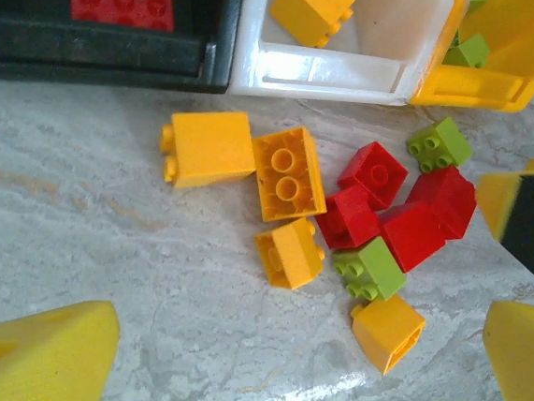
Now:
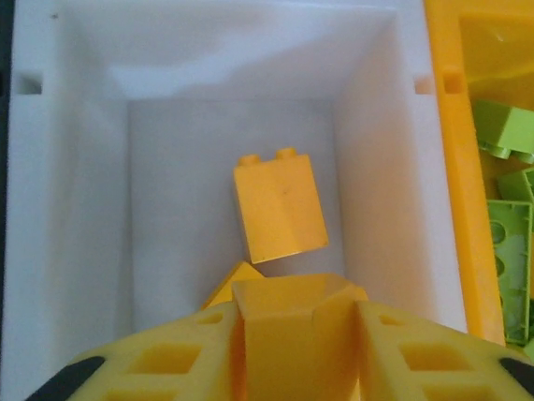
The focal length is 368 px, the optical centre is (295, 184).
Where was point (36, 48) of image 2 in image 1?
out of view
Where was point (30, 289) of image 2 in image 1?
out of view
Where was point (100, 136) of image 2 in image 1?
out of view
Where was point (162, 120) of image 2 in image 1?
out of view
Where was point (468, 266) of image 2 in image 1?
out of view
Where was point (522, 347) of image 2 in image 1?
[458, 45]
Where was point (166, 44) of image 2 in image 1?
out of view
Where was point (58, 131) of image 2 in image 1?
out of view
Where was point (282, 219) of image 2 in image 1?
out of view
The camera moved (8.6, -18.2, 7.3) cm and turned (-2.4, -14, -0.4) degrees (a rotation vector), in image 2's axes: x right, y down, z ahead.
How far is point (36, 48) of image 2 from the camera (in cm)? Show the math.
Same point in image 1: out of view, so can't triangulate
Depth by eye ≈ 9.6 cm
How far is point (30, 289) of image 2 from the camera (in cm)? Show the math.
Same point in image 1: out of view, so can't triangulate
Depth by eye ≈ 8.7 cm
